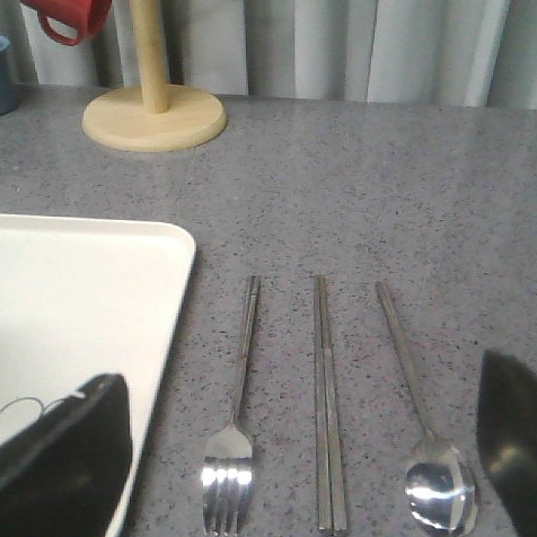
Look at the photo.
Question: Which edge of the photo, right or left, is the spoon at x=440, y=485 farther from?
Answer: left

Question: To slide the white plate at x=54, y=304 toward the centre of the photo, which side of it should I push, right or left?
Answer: left

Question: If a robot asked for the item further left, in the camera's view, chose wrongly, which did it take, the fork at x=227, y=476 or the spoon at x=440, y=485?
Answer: the spoon

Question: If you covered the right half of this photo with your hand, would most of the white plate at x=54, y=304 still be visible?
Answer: yes

